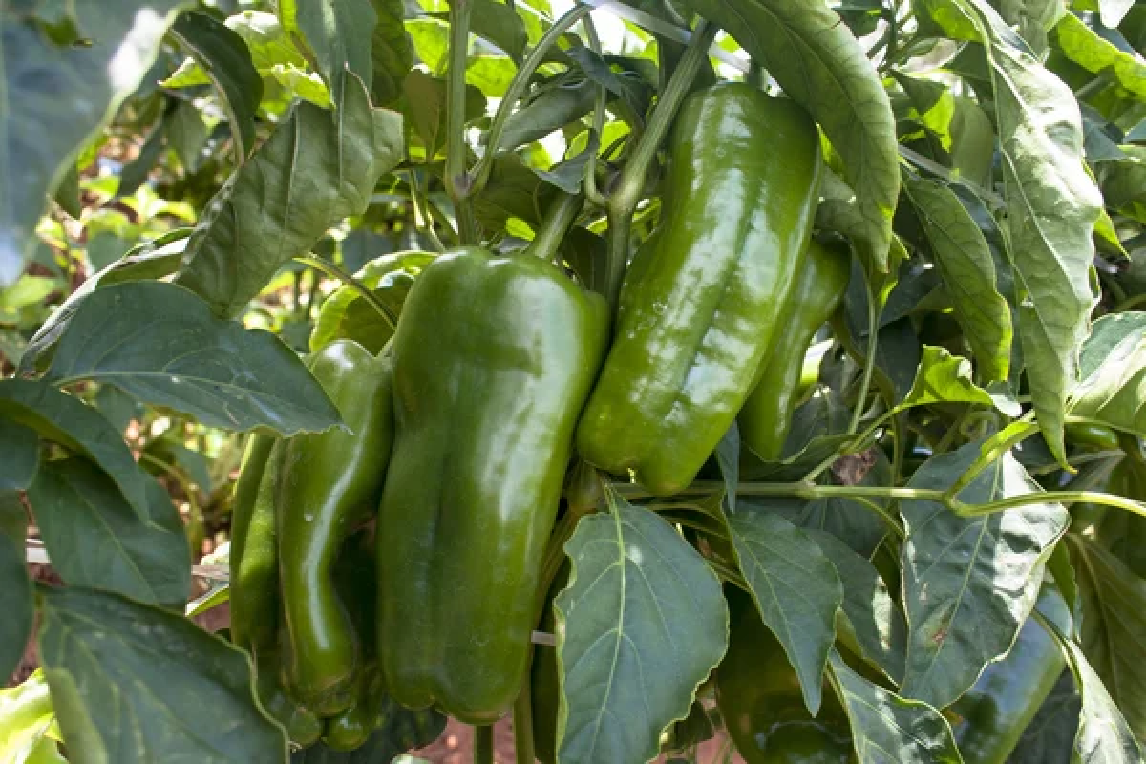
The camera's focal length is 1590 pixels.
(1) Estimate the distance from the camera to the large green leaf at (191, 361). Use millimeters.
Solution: 455
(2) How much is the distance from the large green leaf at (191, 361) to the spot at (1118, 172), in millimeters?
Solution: 387
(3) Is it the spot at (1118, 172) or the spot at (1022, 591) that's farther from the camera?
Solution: spot at (1118, 172)
